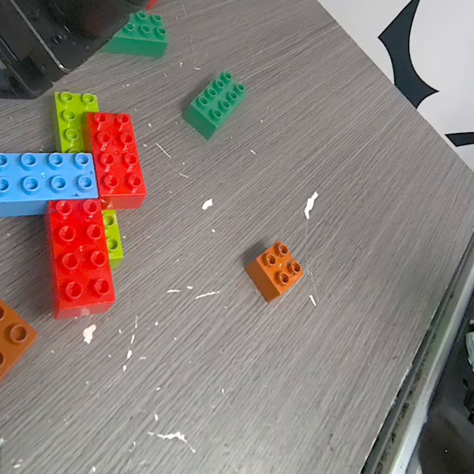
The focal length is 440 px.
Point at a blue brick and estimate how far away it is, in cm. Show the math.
Position in the image: (28, 180)
Edge pixels: (41, 153), (42, 214)
Span in the image = √((42 - 41)² + (214 - 153)²) = 61 px
Real span ≈ 3.6 cm
Distance = focal length × real span / span in the image = 440 × 3.6 / 61 = 26.0 cm
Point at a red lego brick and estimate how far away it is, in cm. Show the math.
Position in the image: (112, 135)
Edge pixels: (104, 113), (125, 208)
Span in the image = √((125 - 104)² + (208 - 113)²) = 97 px
Real span ≈ 6.7 cm
Distance = focal length × real span / span in the image = 440 × 6.7 / 97 = 30.4 cm
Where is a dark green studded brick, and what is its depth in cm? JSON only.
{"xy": [213, 106], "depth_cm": 40.4}
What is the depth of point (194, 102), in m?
0.396
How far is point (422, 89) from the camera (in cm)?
66.6
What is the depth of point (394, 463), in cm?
33.1
